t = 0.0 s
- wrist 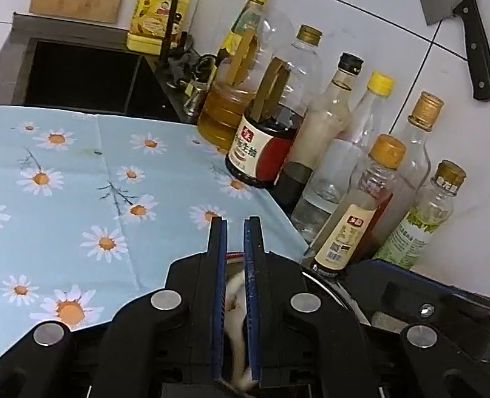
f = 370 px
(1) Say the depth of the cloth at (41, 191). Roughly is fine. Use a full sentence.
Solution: The image puts the cloth at (41, 191) at a depth of 413 mm.
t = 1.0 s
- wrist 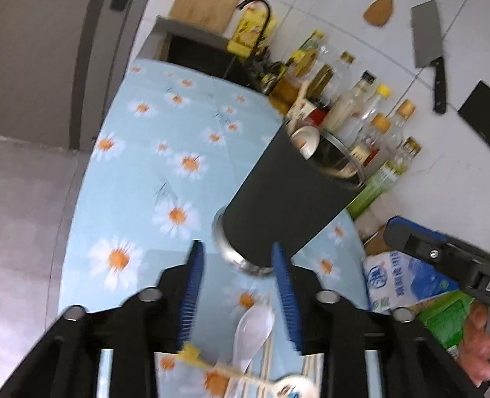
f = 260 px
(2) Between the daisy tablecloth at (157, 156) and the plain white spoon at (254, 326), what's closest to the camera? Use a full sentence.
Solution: Looking at the daisy tablecloth at (157, 156) and the plain white spoon at (254, 326), the camera sits closer to the plain white spoon.
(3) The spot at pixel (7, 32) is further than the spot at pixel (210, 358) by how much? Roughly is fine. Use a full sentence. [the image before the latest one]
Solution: Compared with the spot at pixel (210, 358), the spot at pixel (7, 32) is farther from the lens by 740 mm.
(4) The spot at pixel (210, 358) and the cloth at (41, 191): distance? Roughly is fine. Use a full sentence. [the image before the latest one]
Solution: The distance of the spot at pixel (210, 358) from the cloth at (41, 191) is about 419 mm.
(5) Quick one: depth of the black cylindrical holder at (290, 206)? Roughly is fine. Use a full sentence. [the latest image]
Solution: The black cylindrical holder at (290, 206) is at a depth of 238 mm.
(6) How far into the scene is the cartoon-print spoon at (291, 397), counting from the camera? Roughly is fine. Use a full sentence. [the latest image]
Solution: The z-distance from the camera to the cartoon-print spoon at (291, 397) is 212 mm.
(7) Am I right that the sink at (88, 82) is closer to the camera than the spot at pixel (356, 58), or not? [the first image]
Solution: no
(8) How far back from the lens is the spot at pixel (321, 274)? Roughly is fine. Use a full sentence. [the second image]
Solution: Measured from the camera, the spot at pixel (321, 274) is 358 mm away.
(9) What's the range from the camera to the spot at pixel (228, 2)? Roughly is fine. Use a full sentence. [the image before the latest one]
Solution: Seen from the camera, the spot at pixel (228, 2) lies at a depth of 835 mm.
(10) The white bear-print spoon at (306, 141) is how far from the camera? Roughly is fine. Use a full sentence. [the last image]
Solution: Relative to the camera, the white bear-print spoon at (306, 141) sits at a depth of 287 mm.
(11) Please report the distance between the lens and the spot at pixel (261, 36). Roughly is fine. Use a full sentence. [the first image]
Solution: The z-distance from the camera to the spot at pixel (261, 36) is 579 mm.
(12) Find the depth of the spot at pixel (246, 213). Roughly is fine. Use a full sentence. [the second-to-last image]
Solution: The range from the camera to the spot at pixel (246, 213) is 534 mm.
